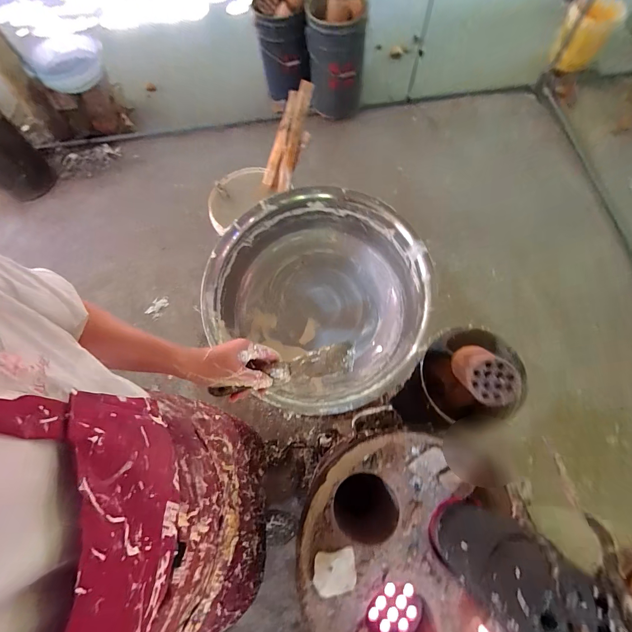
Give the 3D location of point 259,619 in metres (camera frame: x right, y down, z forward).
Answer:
(-0.193, 1.035, 1.114)

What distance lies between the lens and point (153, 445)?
292 millimetres

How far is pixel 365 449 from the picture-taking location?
55.4 cm

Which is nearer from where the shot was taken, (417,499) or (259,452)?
(417,499)

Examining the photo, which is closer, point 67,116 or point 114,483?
point 114,483

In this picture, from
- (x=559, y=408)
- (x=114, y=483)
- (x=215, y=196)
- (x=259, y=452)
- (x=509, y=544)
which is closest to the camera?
(x=114, y=483)

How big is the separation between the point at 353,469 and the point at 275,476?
2.692 feet

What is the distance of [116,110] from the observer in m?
1.861

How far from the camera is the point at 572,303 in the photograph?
5.093ft

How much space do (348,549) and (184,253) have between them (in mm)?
1515

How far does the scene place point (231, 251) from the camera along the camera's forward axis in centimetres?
79.2

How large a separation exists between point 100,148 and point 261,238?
1.690 meters

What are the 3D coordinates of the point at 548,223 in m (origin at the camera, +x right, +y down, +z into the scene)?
(1.172, -0.469, 1.650)

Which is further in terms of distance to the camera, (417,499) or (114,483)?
(417,499)

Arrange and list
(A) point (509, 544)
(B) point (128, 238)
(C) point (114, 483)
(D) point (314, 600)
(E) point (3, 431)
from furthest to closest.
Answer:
(B) point (128, 238) > (D) point (314, 600) > (A) point (509, 544) > (C) point (114, 483) > (E) point (3, 431)

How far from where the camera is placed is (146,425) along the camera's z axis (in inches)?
11.63

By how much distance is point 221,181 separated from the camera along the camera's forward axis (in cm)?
101.8

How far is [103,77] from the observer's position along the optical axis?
178.7cm

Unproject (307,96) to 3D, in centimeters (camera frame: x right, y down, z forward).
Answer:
(-2.2, -56.6, 84.4)

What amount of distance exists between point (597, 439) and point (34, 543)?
5.735 ft

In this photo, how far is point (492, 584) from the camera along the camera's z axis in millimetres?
342

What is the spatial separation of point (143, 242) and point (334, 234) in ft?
4.381

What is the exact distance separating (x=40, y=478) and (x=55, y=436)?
0.027 metres
